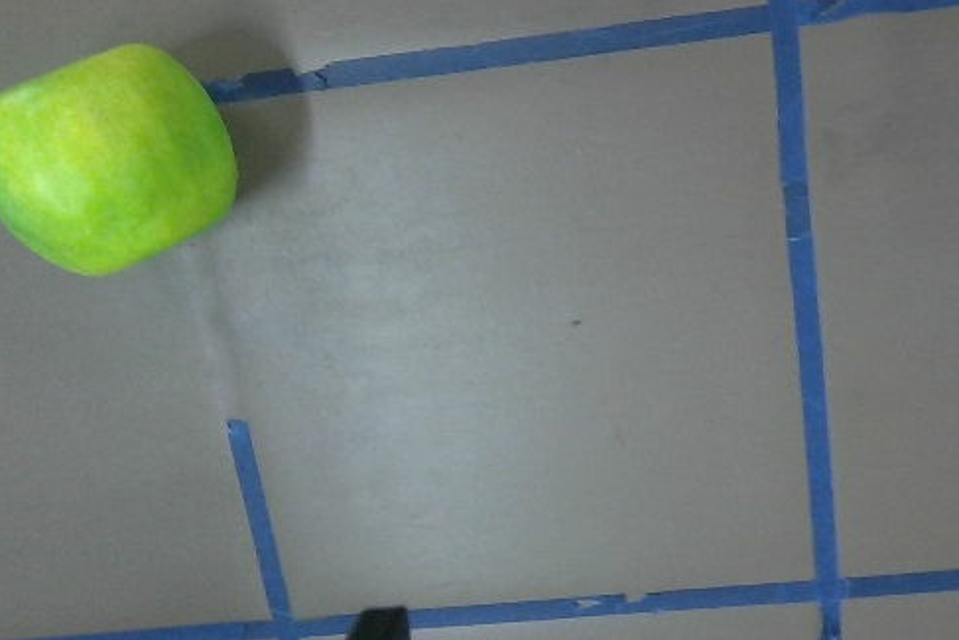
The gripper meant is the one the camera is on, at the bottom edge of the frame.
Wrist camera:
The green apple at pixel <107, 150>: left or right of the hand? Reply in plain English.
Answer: To reach the green apple at pixel <107, 150>, the hand has to go left.
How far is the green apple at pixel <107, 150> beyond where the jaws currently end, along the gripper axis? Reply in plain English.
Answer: Along where the gripper points, the separation between its tips and the green apple at pixel <107, 150> is 0.149 m.
